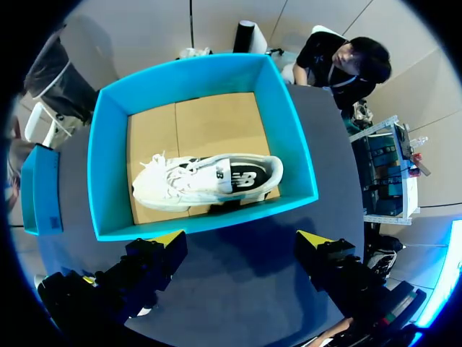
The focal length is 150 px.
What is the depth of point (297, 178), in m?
0.260
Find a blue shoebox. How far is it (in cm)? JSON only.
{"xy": [177, 81], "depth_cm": 26.0}
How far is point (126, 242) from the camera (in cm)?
27.7
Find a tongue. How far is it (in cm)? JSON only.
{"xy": [212, 177], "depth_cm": 22.8}
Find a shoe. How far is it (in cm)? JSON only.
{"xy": [174, 184], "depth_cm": 23.4}
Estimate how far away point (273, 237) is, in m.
0.337
